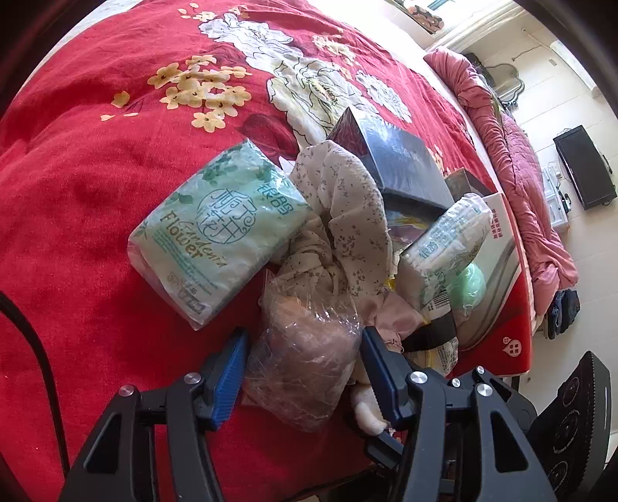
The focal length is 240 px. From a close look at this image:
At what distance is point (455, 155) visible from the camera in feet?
1.09

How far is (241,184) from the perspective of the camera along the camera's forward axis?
93mm

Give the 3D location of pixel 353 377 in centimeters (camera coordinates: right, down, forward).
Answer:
(2.5, 5.6, 11.5)

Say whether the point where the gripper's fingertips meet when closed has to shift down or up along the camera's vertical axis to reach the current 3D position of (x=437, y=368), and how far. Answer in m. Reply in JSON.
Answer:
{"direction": "down", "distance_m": 0.038}

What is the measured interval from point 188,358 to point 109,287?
0.177ft

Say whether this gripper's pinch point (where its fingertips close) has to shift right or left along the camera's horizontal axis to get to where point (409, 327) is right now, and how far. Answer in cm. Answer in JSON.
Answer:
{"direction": "right", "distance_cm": 6.4}

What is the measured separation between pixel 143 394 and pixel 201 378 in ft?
0.08

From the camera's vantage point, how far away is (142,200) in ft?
0.32

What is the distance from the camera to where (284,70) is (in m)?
0.18

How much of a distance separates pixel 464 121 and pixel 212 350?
81.5cm

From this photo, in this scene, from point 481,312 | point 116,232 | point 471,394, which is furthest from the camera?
point 481,312

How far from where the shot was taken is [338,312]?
107 mm

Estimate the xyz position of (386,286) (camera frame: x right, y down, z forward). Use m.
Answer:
(0.044, 0.009, 0.125)

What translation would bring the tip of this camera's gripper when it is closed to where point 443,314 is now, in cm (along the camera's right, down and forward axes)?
(9.8, -0.3, 1.7)

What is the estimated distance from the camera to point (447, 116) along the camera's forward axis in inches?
14.57

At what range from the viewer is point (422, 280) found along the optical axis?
11.5 cm

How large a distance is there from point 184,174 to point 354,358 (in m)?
0.13

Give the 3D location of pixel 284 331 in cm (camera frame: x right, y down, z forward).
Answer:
(-0.9, 2.4, 9.1)

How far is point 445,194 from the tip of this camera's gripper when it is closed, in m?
0.12

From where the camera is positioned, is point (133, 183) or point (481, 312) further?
point (481, 312)

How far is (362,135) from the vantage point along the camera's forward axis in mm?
114

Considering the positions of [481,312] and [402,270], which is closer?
[402,270]

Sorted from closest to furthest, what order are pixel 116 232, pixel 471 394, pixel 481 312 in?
pixel 471 394, pixel 116 232, pixel 481 312

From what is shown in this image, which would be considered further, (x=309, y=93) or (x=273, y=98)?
(x=309, y=93)

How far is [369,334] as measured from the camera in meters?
0.10

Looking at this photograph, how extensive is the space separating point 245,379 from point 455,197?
324 mm

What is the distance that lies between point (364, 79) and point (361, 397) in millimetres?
378
